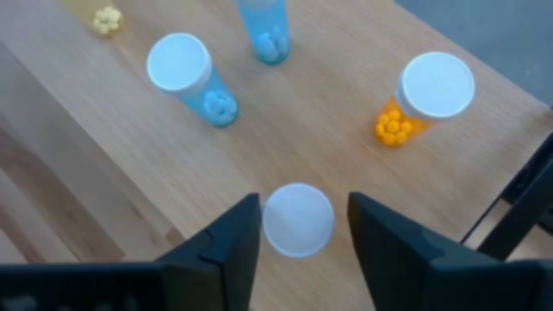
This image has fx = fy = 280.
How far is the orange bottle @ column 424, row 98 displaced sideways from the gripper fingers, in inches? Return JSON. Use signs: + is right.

{"right_in": 1.6}

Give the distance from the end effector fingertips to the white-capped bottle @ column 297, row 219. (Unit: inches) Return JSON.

{"answer_in": 0.4}

